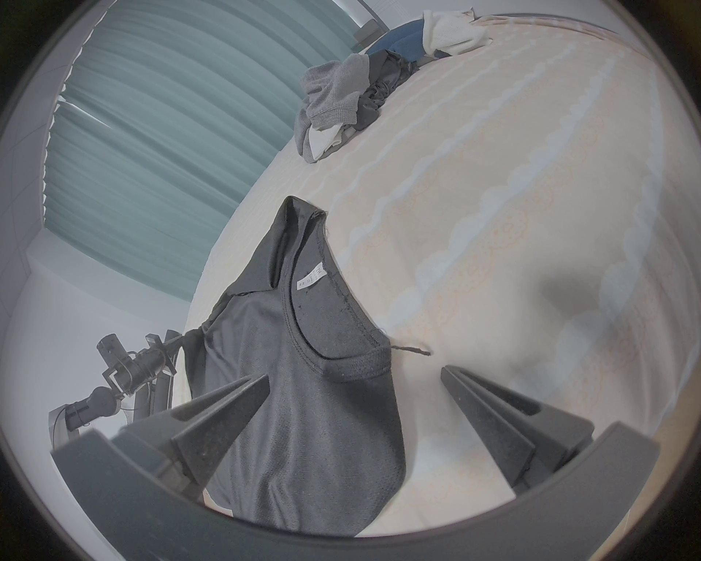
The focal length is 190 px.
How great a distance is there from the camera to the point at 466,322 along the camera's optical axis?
81 millimetres

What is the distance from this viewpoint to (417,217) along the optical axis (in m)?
0.125

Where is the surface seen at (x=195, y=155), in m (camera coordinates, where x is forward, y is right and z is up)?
(1.035, -1.198, 0.972)

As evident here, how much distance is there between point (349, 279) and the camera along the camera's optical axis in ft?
0.481

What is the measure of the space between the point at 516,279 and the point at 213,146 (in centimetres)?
179.4

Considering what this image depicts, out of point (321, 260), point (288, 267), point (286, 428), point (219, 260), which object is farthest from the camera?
point (219, 260)

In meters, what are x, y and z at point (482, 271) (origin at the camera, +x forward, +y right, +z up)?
(0.084, 0.067, 0.005)

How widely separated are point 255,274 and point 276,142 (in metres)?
1.465

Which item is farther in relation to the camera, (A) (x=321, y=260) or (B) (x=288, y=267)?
(B) (x=288, y=267)

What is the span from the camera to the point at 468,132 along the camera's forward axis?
0.395 ft

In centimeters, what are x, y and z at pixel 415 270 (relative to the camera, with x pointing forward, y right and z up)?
(11.1, 4.0, 0.6)

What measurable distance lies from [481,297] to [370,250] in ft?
0.276

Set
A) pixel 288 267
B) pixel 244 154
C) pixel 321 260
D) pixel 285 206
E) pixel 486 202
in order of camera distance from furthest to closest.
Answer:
pixel 244 154
pixel 285 206
pixel 288 267
pixel 321 260
pixel 486 202

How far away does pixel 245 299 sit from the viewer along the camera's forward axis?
0.279 meters

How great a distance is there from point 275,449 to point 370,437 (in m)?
0.102

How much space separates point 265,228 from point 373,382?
0.364 metres

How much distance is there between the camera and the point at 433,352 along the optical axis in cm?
8.6

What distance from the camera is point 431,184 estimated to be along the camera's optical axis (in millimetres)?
127

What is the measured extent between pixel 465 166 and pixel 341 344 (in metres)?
0.157

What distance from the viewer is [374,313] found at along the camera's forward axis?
119 millimetres

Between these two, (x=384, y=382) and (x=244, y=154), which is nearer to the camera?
(x=384, y=382)

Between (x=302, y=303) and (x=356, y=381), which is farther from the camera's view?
(x=302, y=303)

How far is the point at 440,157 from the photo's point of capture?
13.1cm
